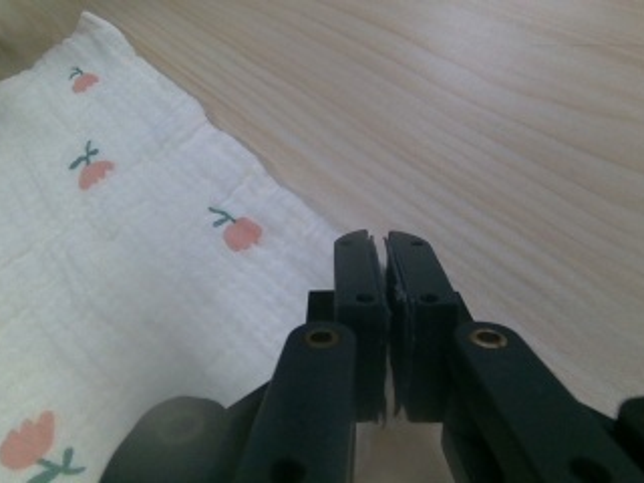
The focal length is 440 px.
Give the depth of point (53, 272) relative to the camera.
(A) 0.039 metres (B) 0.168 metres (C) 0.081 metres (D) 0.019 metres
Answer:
(B) 0.168 metres
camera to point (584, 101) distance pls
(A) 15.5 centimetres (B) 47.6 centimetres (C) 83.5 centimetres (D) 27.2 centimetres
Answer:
(A) 15.5 centimetres
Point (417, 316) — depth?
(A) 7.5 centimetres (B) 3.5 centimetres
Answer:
(A) 7.5 centimetres
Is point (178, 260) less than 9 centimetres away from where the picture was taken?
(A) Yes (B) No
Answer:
(B) No
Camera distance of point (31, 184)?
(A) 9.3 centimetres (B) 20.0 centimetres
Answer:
(B) 20.0 centimetres
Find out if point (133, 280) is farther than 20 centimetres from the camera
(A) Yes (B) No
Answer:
(B) No
